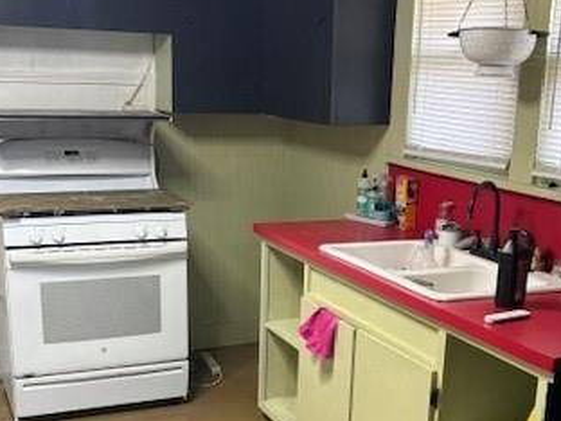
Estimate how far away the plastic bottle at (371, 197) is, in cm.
371.5
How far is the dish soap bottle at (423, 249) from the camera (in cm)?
321.5
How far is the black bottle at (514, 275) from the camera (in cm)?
243.2
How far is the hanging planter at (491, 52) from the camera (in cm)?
270.3
